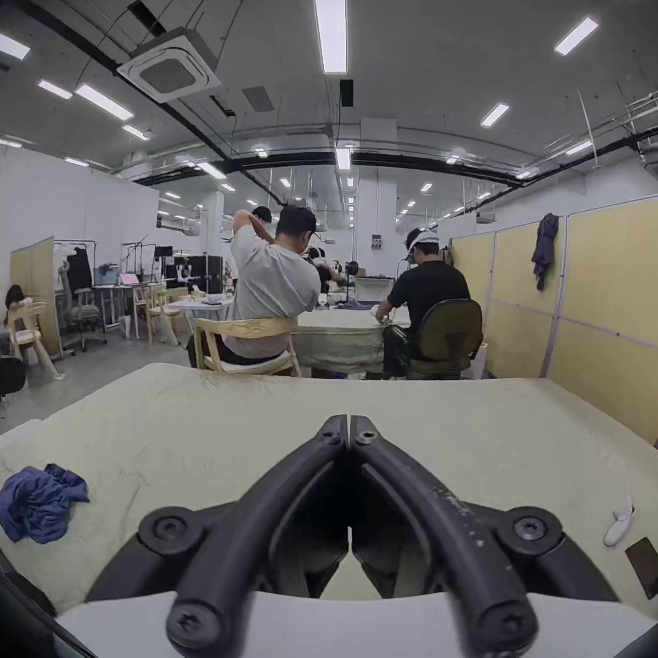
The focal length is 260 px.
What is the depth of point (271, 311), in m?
1.220
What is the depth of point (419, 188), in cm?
750.4
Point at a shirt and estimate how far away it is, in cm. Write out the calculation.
Location: (428, 284)
Edge pixels: (406, 304), (457, 270)
Apparent size = √((457 − 406)² + (304 − 270)²) = 61 px
True size ≈ 38.5 cm
Depth = focal length × true size / apparent size = 260 × 38.5 / 61 = 164.1 cm
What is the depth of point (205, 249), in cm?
730.9
